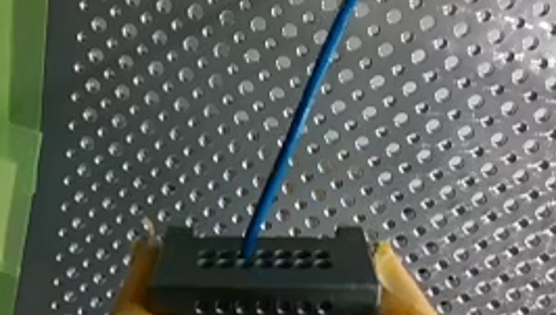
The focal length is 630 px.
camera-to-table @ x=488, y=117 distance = 40 cm
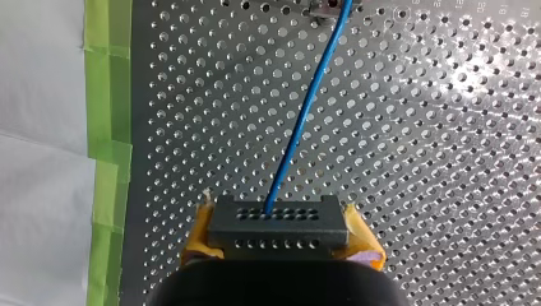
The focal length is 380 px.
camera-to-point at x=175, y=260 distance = 47 cm
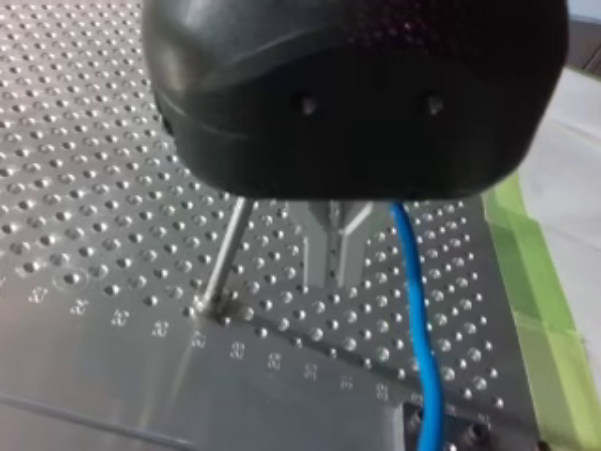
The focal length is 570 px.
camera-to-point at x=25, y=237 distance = 29 cm
